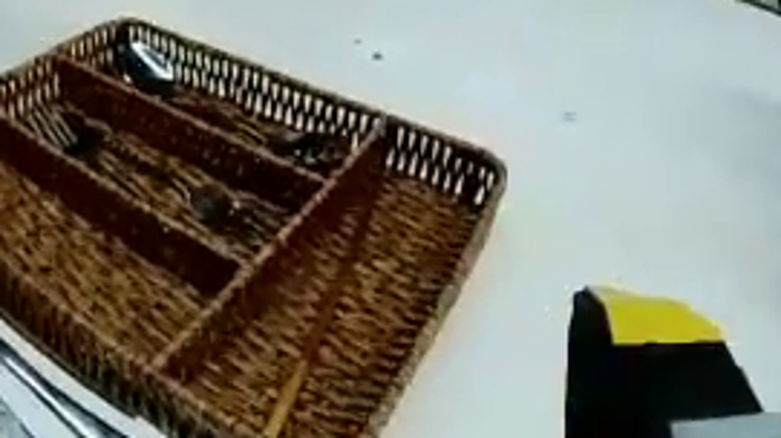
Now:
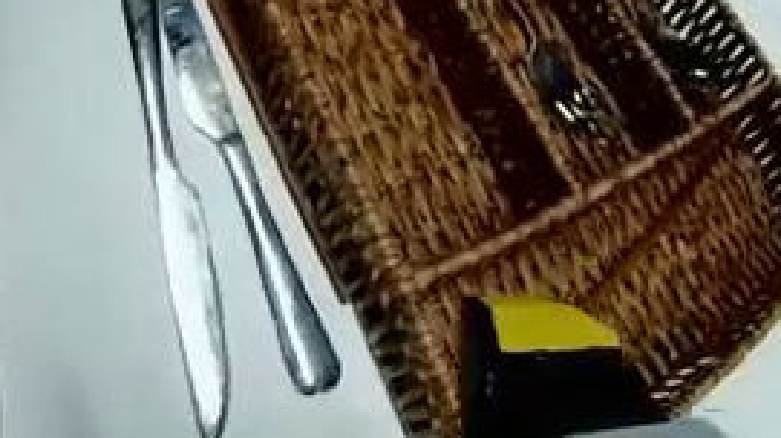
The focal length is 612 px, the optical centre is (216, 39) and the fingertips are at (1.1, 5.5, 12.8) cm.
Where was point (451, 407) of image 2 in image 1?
[248, 437]
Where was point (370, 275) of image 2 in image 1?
[130, 380]
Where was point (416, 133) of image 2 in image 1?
[126, 290]
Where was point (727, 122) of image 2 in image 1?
[363, 167]
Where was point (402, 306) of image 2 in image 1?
[157, 384]
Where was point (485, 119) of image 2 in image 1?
[169, 256]
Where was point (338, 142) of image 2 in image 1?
[74, 317]
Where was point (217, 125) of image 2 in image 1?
out of view
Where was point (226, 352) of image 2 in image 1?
out of view
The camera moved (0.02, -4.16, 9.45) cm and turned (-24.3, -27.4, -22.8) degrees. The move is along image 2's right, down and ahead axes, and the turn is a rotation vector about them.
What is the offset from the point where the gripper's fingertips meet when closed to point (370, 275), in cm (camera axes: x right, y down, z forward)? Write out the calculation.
Match in image 1: (130, 380)
Lens distortion: too large to triangulate
Estimated depth ≈ 20.3 cm
Right of the camera ≈ 5.5 cm
Down from the camera ≈ 8.5 cm
From the fingertips = (right, down, depth) - fingertips = (5.5, 8.5, 20.3) - (1.1, 5.5, 12.8) = (4.4, 3.0, 7.5) cm
If I closed now, would that point be between the fingertips? no
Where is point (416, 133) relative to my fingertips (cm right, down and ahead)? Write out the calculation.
Match in image 1: (126, 290)
Lens distortion: too large to triangulate
Estimated depth ≈ 26.2 cm
Right of the camera ≈ 9.0 cm
Down from the camera ≈ 4.3 cm
From the fingertips = (right, down, depth) - fingertips = (9.0, 4.3, 26.2) - (1.1, 5.5, 12.8) = (7.9, -1.2, 13.4) cm
If I closed now, would that point be between the fingertips? no
